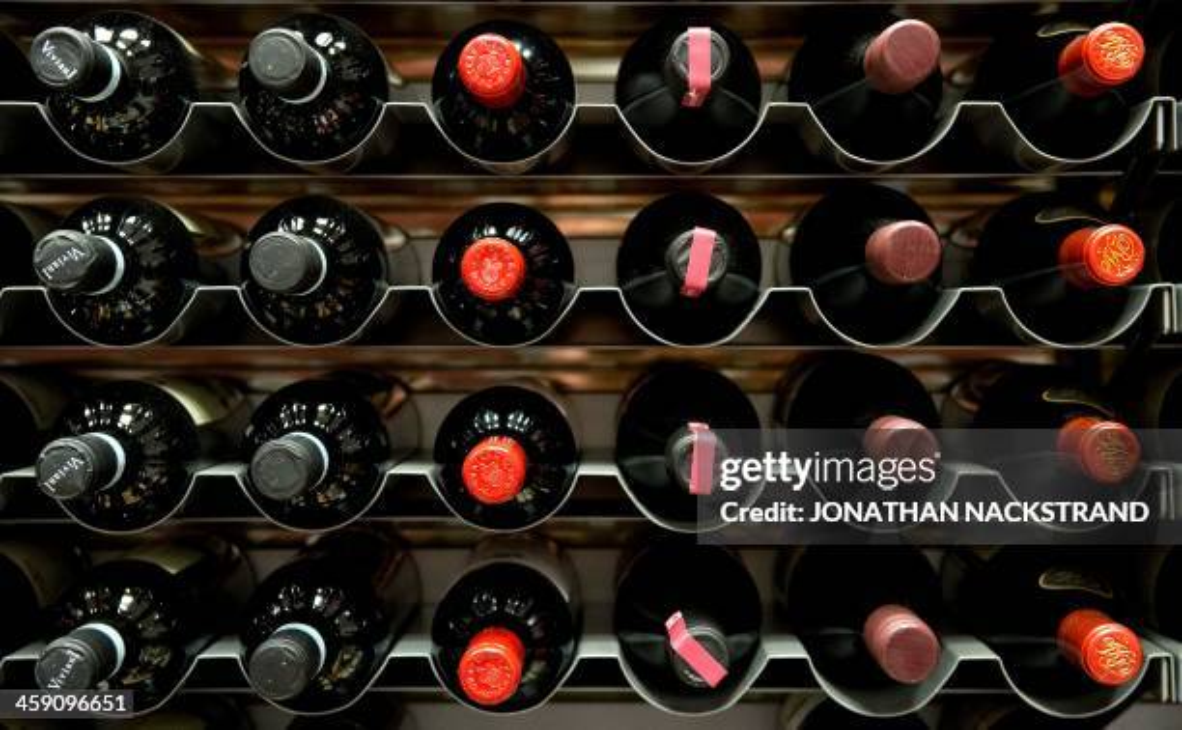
**Looking at the wine bottle at (141, 618), how wide is it in inches?**
2.8 inches.

**What distance separates the wine bottle at (141, 618) from the camera in inches?**
18.9 inches.

**how far away is the bottle neck at (76, 64) from the wine bottle at (141, 618)
Give it in inches.**
10.5 inches.

**What distance separates the bottle neck at (76, 64) from the camera in inches?**
16.6 inches.

**Tell me how wide the bottle neck at (76, 64) is. Give it in inches.**
1.1 inches.

**Any idea how wide the pink label on bottle neck at (698, 68) is in inches?**
0.4 inches.

